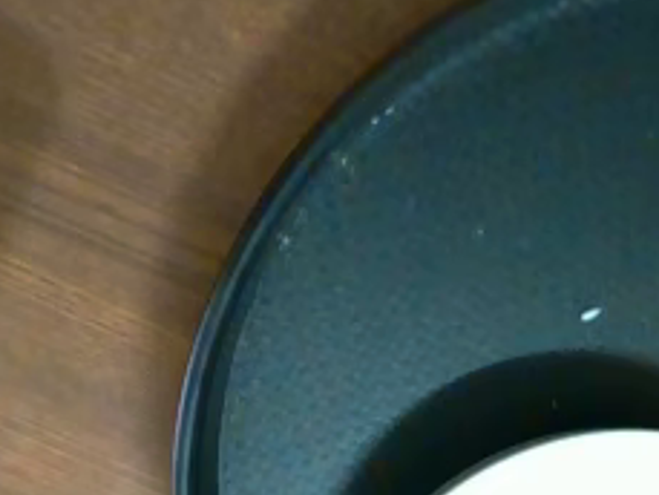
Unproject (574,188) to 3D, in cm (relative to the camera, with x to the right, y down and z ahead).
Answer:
(8.0, -1.9, 31.7)

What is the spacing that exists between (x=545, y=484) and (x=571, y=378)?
3.8 centimetres

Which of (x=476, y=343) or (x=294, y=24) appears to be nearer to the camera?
(x=294, y=24)

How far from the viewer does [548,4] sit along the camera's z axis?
0.979 feet

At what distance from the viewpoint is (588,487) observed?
1.083 ft

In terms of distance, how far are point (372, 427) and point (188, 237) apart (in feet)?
0.300

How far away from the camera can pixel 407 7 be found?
29.9cm

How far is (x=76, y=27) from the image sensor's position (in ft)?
0.929

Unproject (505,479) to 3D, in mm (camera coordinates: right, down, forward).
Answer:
(60, 80, 323)

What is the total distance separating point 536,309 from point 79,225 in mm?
156

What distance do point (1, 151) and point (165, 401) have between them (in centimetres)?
9.8

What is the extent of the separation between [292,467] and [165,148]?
0.117 meters

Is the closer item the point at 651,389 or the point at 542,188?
the point at 542,188

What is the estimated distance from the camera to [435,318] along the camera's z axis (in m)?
0.318

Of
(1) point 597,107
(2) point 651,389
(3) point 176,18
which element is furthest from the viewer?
(2) point 651,389

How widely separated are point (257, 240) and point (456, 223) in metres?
0.068

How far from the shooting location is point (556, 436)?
322 mm

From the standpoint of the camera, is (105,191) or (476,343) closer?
(105,191)

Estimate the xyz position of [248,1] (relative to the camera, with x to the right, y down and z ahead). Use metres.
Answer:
(-0.025, -0.075, 0.290)

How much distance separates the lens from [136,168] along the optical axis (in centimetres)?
29.4

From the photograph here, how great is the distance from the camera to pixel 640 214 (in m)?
0.323

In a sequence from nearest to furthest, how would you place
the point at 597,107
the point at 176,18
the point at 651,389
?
1. the point at 176,18
2. the point at 597,107
3. the point at 651,389

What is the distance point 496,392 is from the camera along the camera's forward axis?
328mm
